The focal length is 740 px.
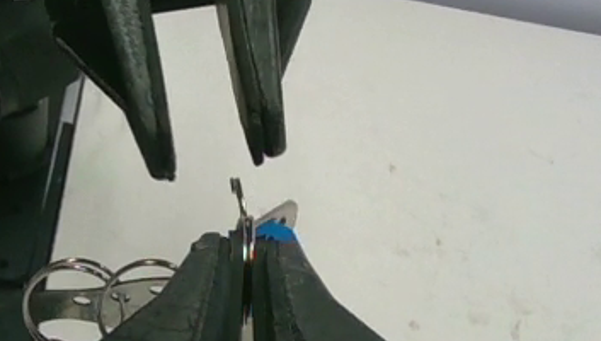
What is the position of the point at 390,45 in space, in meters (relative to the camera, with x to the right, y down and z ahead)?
(0.082, -0.115, 0.687)

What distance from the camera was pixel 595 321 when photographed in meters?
0.547

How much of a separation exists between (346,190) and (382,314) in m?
0.104

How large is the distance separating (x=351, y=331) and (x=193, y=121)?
477 mm

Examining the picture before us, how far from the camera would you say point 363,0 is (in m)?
0.721

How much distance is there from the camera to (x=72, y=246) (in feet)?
1.524

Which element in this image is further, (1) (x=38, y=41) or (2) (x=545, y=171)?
(2) (x=545, y=171)

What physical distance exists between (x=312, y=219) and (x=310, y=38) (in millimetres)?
200

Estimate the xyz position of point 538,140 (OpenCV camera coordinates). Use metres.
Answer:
(0.207, -0.026, 0.657)

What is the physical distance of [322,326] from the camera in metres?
0.097

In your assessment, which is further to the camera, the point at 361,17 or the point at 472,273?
the point at 361,17

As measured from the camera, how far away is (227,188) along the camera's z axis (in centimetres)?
53.0

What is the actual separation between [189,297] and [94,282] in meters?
0.366

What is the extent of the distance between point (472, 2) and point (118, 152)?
429 mm

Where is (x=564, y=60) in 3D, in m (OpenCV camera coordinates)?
(0.262, -0.109, 0.748)

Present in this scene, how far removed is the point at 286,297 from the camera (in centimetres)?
10.8

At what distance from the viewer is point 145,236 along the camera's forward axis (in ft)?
1.589

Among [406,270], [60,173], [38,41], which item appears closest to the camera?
[38,41]

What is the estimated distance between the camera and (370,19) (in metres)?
0.703

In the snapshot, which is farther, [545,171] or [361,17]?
[361,17]

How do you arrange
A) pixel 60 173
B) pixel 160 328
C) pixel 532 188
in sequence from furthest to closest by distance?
1. pixel 532 188
2. pixel 60 173
3. pixel 160 328

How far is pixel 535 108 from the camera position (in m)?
0.687

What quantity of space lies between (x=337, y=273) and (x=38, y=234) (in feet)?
0.653
